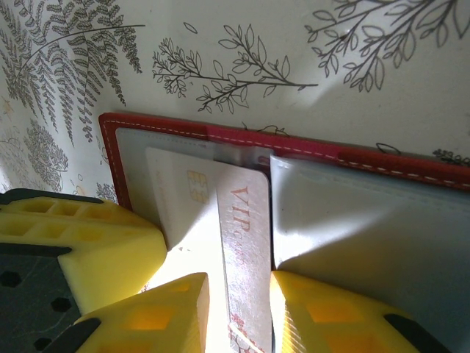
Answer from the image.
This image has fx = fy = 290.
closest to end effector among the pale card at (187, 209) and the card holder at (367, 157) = pale card
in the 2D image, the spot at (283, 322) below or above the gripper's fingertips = below
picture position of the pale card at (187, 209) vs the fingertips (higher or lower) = higher
